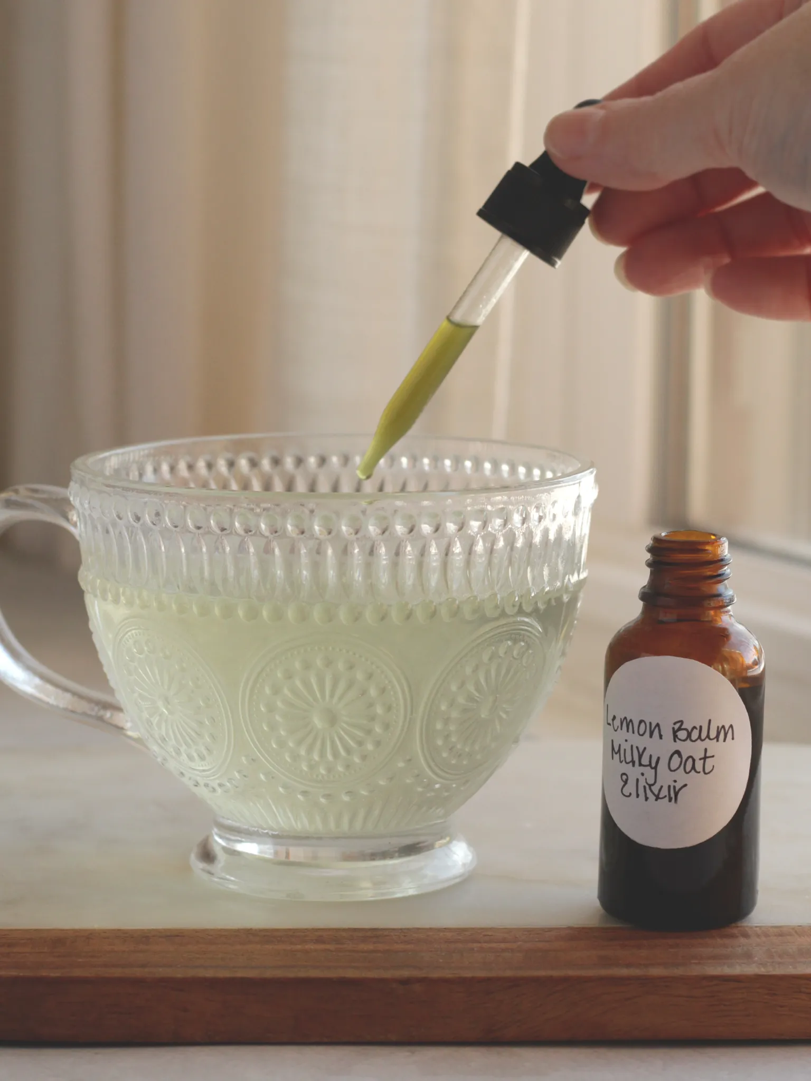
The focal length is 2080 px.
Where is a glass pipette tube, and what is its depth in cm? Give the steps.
Position in the image: (444, 349)
Endpoints: (360, 477), (516, 243)
Apparent span = sqrt((516 - 360)**2 + (477 - 243)**2) = 281 px
Real span ~ 5.7 cm
Distance from the camera = focal length * real span / apparent span = 2080 * 5.7 / 281 = 42.2 cm
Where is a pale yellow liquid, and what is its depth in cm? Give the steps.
Position in the image: (330, 701)
Endpoints: (118, 692), (537, 705)
Apparent span = sqrt((537 - 118)**2 + (705 - 692)**2) = 419 px
Real span ~ 8.1 cm
Distance from the camera = focal length * real span / apparent span = 2080 * 8.1 / 419 = 40.2 cm
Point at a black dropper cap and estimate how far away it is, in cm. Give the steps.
Position in the image: (539, 206)
Endpoints: (525, 246), (581, 102)
Apparent span = sqrt((581 - 525)**2 + (246 - 102)**2) = 155 px
Real span ~ 3.1 cm
Distance from the camera = focal length * real span / apparent span = 2080 * 3.1 / 155 = 41.6 cm
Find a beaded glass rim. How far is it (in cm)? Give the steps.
Position in the image: (365, 492)
Endpoints: (75, 466), (594, 470)
Apparent span = sqrt((594 - 75)**2 + (470 - 466)**2) = 519 px
Real span ~ 11.3 cm
Distance from the camera = focal length * real span / apparent span = 2080 * 11.3 / 519 = 45.3 cm
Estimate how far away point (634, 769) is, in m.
0.393
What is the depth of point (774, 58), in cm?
39.3
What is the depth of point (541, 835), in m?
0.450
